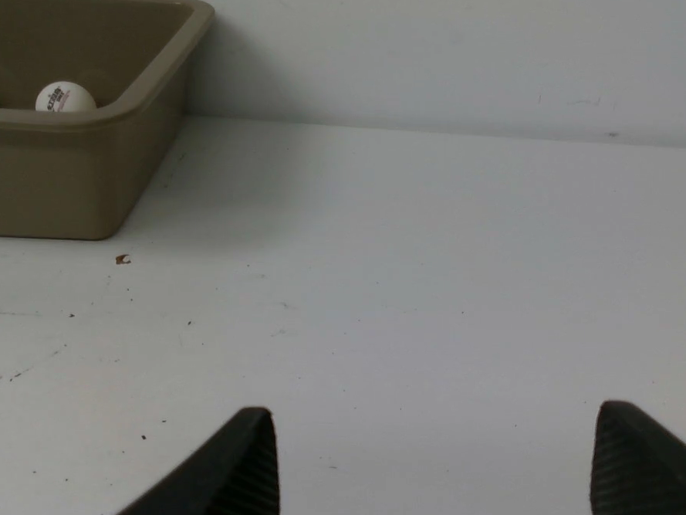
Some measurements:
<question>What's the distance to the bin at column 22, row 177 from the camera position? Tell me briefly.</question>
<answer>Somewhere near 399 millimetres.</answer>
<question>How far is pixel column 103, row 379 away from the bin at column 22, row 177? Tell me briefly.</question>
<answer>Approximately 130 millimetres.</answer>
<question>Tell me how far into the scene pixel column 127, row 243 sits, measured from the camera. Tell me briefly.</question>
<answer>434 millimetres from the camera.</answer>
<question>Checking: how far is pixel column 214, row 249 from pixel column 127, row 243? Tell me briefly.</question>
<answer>Around 51 millimetres, point to point.</answer>
